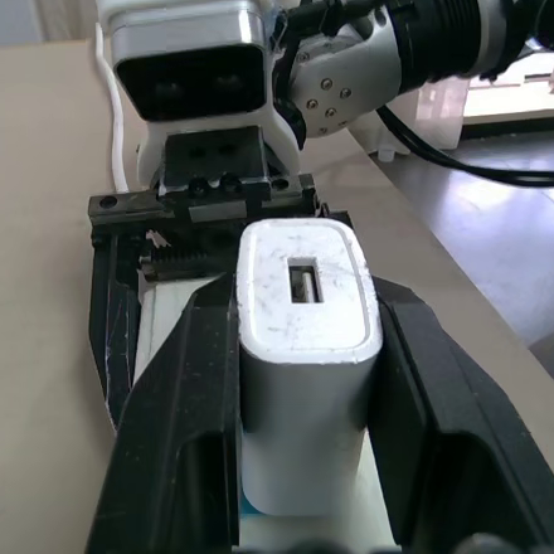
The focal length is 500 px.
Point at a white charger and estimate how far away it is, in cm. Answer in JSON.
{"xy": [306, 364], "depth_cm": 7.4}
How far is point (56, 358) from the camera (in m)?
0.195
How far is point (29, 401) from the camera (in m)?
0.180
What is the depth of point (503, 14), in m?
0.227
